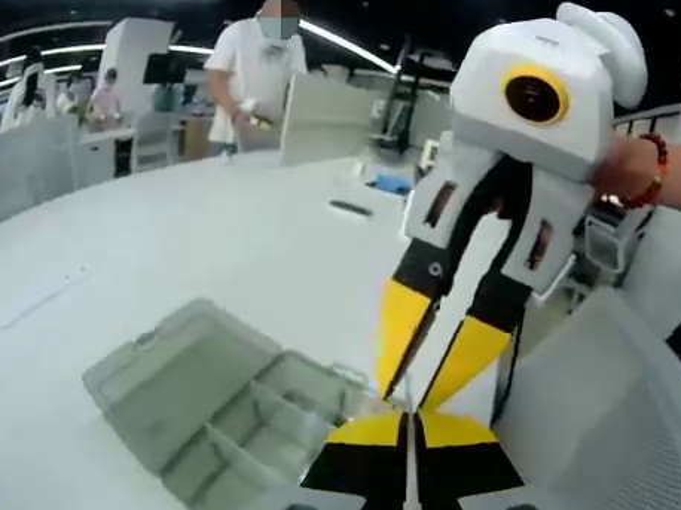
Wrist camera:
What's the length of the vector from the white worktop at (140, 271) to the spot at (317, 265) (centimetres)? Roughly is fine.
It's about 29cm.
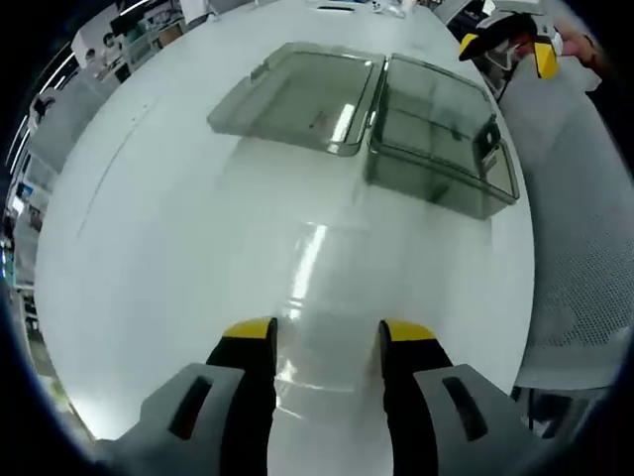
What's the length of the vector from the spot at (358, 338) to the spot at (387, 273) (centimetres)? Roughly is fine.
It's about 5cm.
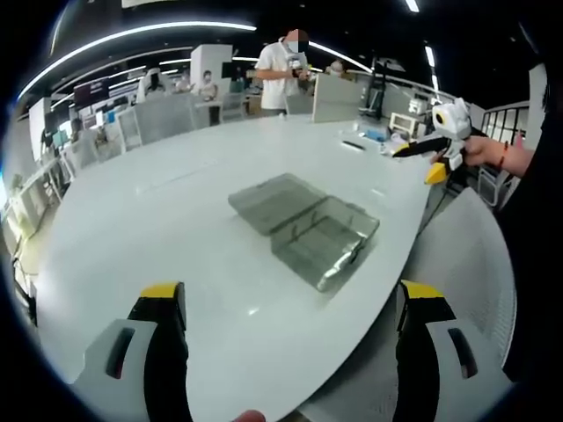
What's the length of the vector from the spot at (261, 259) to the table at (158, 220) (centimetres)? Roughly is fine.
It's about 25cm.
